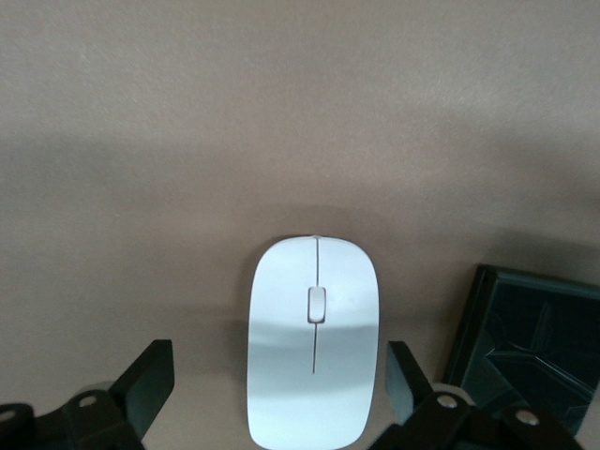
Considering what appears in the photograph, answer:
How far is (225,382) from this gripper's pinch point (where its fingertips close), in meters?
0.04

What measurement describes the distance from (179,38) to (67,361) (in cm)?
15.7

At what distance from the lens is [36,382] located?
0.572 feet

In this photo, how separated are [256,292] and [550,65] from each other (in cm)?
16.4

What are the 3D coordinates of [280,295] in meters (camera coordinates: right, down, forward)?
(-0.009, 0.028, 0.155)

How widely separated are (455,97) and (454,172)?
0.03 m

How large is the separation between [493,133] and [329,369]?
0.13 meters

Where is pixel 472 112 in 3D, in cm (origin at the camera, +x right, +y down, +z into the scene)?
(7.6, -5.3, 16.2)

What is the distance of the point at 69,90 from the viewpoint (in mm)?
149

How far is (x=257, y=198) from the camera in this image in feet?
0.54

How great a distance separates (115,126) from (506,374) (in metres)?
0.21

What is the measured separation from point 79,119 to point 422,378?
16.9cm

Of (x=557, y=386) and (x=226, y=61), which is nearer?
(x=226, y=61)

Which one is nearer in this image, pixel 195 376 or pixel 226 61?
pixel 226 61

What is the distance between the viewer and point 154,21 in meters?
0.15

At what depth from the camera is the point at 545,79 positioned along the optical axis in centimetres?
16.1

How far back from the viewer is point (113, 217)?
161 mm

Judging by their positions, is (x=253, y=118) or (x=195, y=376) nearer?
(x=253, y=118)

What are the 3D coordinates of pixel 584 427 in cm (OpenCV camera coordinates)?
(15.6, 11.0, 20.0)

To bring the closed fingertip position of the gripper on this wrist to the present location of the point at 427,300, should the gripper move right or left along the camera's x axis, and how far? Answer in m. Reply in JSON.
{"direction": "right", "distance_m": 0.072}

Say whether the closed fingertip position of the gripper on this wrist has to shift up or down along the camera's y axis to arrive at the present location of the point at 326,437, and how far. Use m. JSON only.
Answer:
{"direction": "down", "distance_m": 0.037}

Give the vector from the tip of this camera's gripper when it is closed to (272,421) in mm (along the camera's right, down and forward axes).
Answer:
(-4, 27, 3)

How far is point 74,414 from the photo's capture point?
0.329 feet

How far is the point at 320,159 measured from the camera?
162 millimetres

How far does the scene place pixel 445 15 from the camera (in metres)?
0.15
